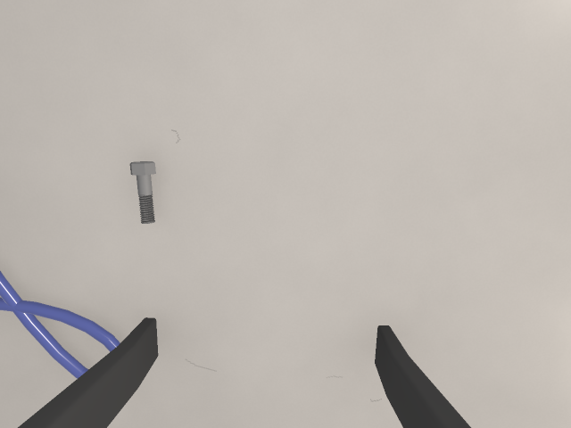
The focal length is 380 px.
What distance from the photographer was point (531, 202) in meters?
0.162

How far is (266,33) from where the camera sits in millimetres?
153

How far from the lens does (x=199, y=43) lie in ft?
0.505

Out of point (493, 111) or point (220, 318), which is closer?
point (493, 111)

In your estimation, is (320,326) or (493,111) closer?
(493,111)

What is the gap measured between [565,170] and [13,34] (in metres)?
0.236

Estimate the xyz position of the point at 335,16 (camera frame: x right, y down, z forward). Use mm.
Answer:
(20, -79, 151)

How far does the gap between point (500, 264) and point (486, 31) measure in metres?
0.097

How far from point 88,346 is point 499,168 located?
0.203 m

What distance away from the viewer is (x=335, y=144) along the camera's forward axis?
0.525ft

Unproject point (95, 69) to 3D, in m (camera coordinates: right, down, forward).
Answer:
(-0.079, -0.060, 0.157)

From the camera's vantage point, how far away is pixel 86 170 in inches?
6.51

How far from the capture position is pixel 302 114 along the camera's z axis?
0.158 meters

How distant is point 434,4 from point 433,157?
0.195 ft

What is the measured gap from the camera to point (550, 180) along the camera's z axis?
0.160 m

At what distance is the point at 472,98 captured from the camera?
15.5 cm
